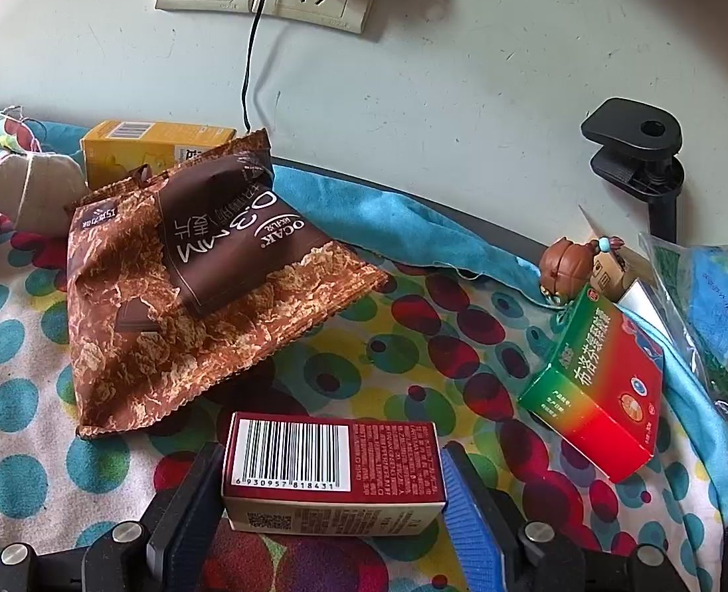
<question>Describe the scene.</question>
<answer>A cloth with colourful dots covers a surface against a pale wall. On it are a brown snack bag and several small boxes, with a black clamp-like fixture at the back right. Gripper jaws are visible at the bottom.</answer>
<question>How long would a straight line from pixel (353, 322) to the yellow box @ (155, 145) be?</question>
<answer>14.1 centimeters.</answer>
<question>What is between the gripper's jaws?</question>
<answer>A small dark red and white box with a barcode is between the jaws.</answer>
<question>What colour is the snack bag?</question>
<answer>The snack bag is brown.</answer>
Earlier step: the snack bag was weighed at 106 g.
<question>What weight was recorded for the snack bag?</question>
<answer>106 g</answer>
